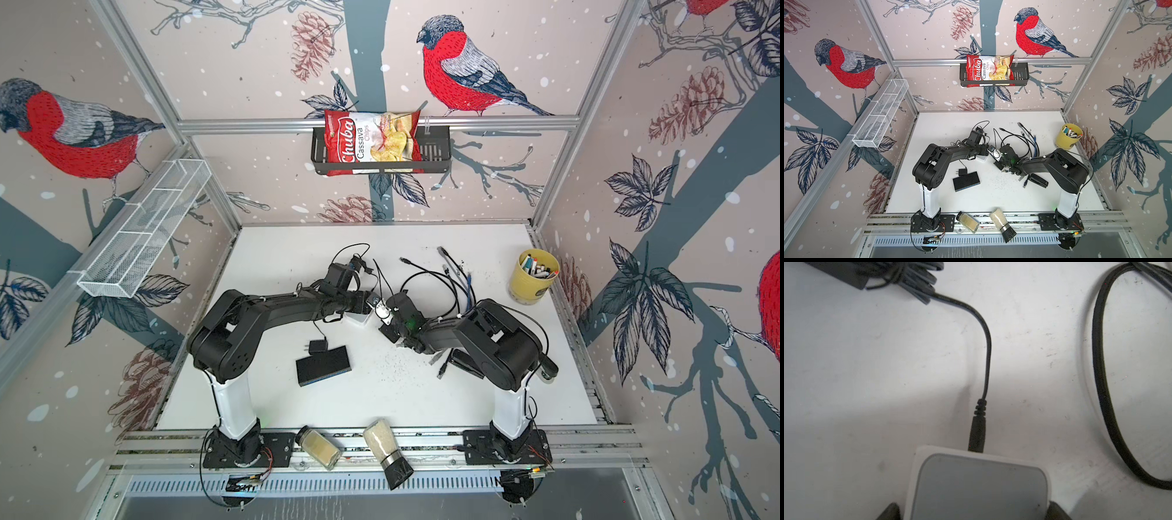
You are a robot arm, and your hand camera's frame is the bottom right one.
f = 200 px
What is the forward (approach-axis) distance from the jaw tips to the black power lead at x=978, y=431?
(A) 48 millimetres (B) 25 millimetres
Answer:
B
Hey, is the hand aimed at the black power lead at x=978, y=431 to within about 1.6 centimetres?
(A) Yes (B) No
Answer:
B
